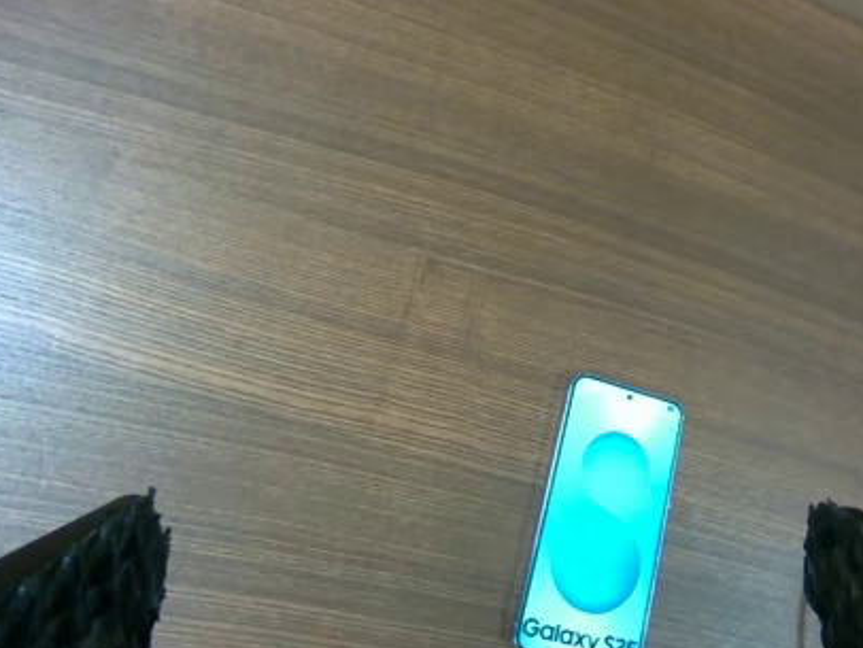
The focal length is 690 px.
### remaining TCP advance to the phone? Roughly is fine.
9in

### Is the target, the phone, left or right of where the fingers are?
right

